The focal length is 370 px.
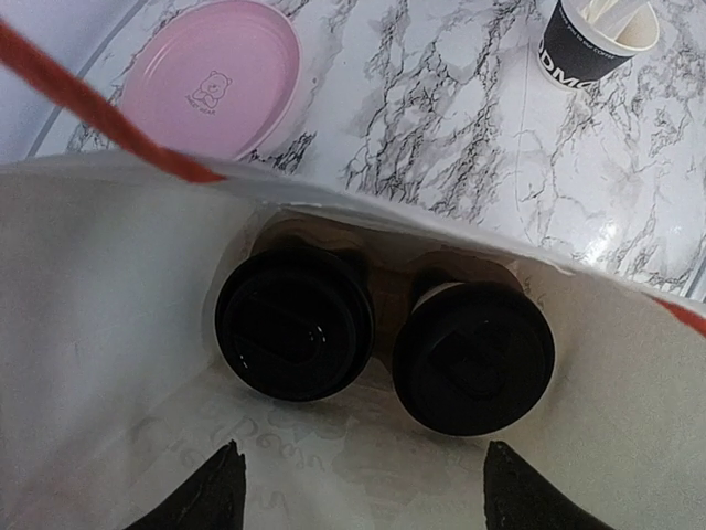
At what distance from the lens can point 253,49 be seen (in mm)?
316

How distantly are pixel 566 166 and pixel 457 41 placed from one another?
15.9 cm

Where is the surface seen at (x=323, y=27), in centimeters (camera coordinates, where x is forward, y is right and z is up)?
(31.7, -3.6, 24.5)

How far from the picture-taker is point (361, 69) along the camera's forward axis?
1.030ft

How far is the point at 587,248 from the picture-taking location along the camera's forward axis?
0.979 ft

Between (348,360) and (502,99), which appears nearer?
(348,360)

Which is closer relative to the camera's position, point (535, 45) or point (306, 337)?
point (306, 337)

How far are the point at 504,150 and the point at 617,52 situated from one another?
13.5 cm

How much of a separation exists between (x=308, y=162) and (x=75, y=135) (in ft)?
1.013

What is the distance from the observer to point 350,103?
1.033ft

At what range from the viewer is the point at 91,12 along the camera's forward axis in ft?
0.994

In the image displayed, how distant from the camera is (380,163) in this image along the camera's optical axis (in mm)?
313

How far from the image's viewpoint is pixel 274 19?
30.3cm

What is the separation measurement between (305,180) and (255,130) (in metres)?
0.068

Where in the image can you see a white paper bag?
(88, 331)

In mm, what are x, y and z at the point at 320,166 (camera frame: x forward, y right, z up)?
(317, -35, 93)

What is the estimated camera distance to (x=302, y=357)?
18.4cm
